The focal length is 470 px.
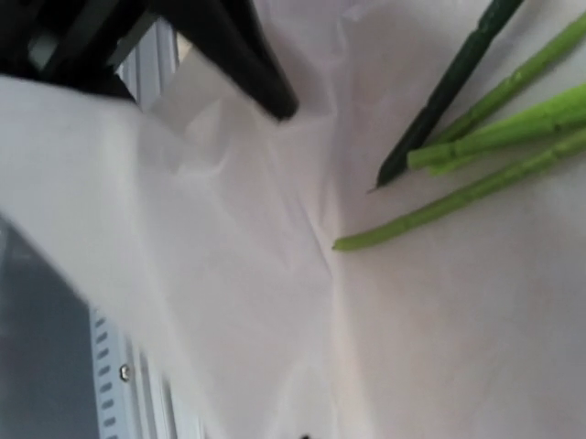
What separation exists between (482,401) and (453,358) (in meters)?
0.015

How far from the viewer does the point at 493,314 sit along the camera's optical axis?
125mm

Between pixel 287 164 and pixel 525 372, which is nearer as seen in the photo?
pixel 525 372

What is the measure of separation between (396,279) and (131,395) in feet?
0.582

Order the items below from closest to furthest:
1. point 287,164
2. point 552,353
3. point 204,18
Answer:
point 552,353 < point 204,18 < point 287,164

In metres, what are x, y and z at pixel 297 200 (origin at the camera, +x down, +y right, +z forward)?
(-0.008, 0.003, 0.186)

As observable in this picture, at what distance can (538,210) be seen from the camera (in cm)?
12.1

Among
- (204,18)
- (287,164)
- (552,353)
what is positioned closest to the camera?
(552,353)

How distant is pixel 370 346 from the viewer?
0.153 metres

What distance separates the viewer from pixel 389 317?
150 millimetres

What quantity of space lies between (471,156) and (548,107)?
0.028 meters

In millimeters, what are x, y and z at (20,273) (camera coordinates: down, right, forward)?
(56, -281, 448)

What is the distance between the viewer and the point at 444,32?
6.02 inches

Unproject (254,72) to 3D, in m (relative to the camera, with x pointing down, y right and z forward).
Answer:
(-0.050, -0.012, 0.153)

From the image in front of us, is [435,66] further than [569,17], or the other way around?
[435,66]

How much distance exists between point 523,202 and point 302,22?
0.444 ft

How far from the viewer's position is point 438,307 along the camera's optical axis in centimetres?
13.8

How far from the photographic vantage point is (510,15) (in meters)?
0.135

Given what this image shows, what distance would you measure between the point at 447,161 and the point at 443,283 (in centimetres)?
3.9

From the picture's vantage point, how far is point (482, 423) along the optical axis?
4.75 inches

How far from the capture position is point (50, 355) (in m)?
0.346

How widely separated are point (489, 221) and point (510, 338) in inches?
1.35

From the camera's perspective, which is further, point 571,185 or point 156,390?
point 156,390
